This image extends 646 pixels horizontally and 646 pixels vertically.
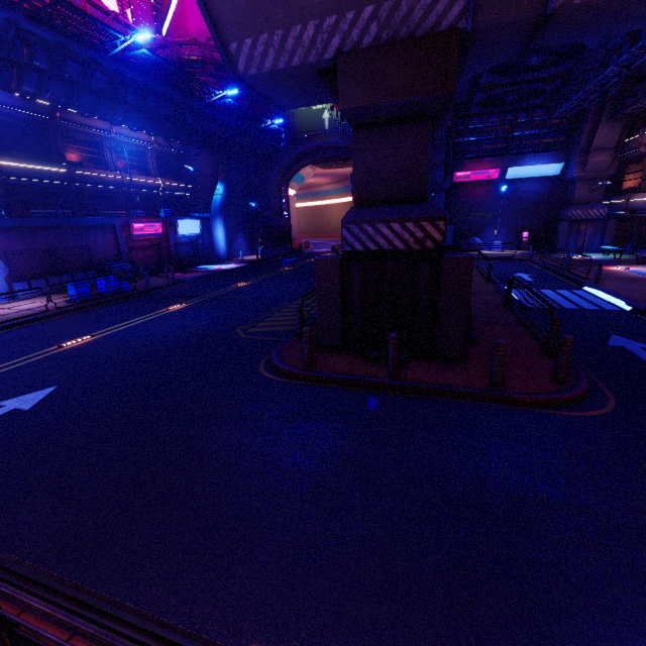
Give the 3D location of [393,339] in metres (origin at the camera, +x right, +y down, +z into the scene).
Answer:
(1.62, 0.38, 7.45)

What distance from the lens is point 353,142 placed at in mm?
8531

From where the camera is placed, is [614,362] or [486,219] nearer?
[614,362]

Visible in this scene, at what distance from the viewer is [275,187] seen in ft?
131

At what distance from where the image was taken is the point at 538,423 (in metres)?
6.13

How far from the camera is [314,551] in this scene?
393cm

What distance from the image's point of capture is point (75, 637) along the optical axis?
9.97ft

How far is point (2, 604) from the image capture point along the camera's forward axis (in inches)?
131

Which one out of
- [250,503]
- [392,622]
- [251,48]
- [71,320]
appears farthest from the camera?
[71,320]

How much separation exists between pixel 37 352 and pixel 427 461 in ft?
42.0

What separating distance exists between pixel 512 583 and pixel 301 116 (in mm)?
40061

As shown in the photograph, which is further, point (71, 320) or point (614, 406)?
point (71, 320)

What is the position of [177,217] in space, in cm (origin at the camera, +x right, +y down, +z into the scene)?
(-1401, -1013, 3103)

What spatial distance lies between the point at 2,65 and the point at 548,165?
3824 cm

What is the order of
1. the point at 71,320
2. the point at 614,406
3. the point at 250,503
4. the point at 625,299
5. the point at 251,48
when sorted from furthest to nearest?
1. the point at 71,320
2. the point at 625,299
3. the point at 251,48
4. the point at 614,406
5. the point at 250,503

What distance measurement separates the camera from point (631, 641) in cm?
298

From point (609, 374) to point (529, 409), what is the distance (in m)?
3.01

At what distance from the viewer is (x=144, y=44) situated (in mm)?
30250

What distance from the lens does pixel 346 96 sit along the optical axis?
25.9 feet

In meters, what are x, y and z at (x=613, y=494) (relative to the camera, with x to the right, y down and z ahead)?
(4.07, 2.40, 4.54)

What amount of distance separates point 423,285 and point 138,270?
1088 inches

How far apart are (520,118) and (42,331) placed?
3688 centimetres

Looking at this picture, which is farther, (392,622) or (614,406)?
(614,406)
